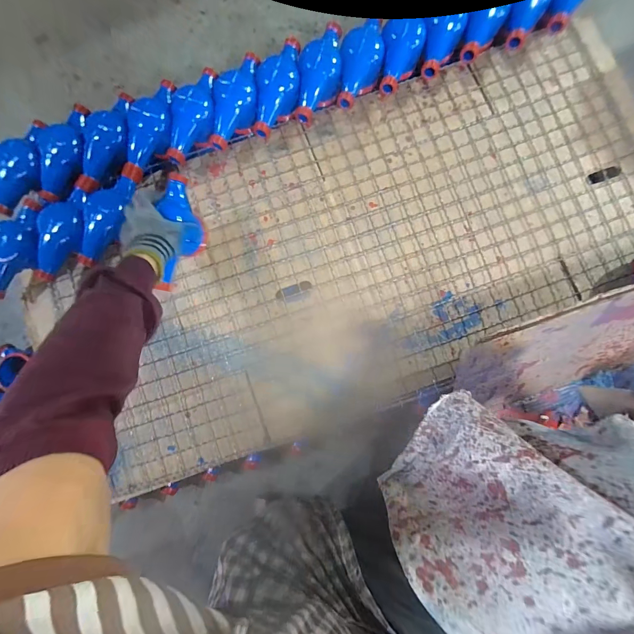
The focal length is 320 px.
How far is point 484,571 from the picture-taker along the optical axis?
279mm

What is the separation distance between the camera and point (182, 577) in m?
0.670

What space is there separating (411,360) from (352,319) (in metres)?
0.134

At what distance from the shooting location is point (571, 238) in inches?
23.78

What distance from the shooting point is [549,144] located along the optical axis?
617mm

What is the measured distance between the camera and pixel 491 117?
0.626 meters

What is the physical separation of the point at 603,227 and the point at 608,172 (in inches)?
4.27

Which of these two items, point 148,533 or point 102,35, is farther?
point 102,35

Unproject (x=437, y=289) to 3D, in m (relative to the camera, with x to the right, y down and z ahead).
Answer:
(0.232, -0.054, 0.608)

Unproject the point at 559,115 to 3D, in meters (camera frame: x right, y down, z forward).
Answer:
(0.475, -0.395, 0.619)

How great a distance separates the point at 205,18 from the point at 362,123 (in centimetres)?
50.9

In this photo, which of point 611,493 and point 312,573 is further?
point 312,573

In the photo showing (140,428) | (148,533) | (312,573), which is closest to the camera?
(312,573)

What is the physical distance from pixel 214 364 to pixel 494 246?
0.584m

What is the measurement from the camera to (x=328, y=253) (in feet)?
2.020

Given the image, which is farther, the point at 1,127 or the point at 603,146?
the point at 1,127

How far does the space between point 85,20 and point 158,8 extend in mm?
175

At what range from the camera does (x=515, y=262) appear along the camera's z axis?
0.607 metres

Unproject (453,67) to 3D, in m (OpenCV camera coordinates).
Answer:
(0.277, -0.506, 0.641)

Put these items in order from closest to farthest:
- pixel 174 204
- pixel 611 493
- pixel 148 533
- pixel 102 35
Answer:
pixel 611 493 → pixel 174 204 → pixel 148 533 → pixel 102 35

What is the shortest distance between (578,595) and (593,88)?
2.761ft

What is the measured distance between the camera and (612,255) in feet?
1.950

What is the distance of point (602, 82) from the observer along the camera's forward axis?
62.4 centimetres
